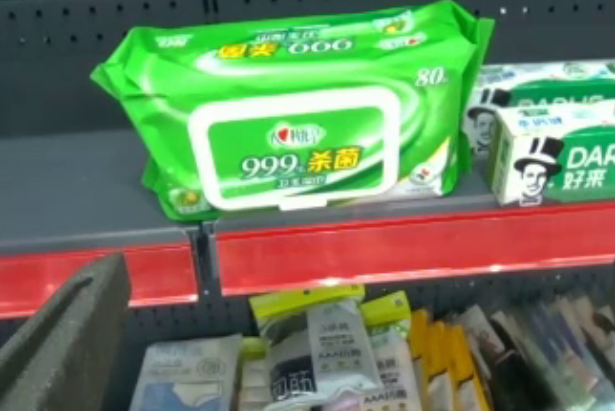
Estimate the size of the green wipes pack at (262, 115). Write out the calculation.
True size ~ 18.0 cm
Opposite edges: (136, 126), (466, 99)
Size in the image = sqrt((466 - 136)**2 + (126 - 99)**2) = 331 px
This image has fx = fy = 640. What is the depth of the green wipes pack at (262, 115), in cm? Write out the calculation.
Depth = focal length * true size / size in the image = 640 * 18.0 / 331 = 34.8 cm
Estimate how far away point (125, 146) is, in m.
0.470
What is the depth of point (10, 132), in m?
0.489
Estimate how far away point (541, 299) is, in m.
0.861
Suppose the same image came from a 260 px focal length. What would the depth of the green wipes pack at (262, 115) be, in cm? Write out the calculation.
Depth = focal length * true size / size in the image = 260 * 18.0 / 331 = 14.1 cm
